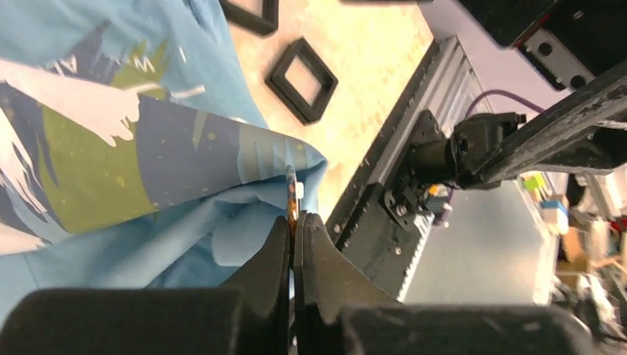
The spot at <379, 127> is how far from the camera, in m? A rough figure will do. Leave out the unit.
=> 0.55
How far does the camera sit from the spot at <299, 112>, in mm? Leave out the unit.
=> 432
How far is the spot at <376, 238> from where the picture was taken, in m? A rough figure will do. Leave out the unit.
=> 0.50
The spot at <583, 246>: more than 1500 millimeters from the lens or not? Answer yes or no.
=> Yes.
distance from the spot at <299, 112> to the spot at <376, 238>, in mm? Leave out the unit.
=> 188
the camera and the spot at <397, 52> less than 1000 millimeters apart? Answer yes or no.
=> Yes.
